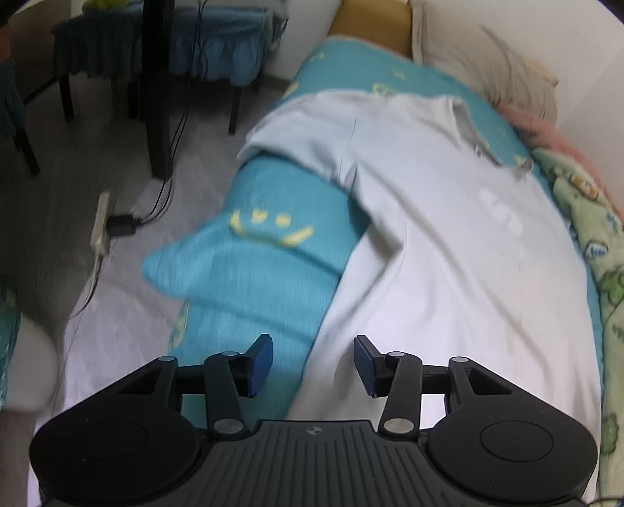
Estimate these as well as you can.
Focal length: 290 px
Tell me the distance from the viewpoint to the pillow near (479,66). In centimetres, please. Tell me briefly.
The distance between the lens and the pillow near (479,66) is 63.8 cm.
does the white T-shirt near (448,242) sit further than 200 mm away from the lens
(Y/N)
Y.
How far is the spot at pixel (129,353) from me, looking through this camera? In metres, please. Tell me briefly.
From the lens, the spot at pixel (129,353) is about 0.487 m away.
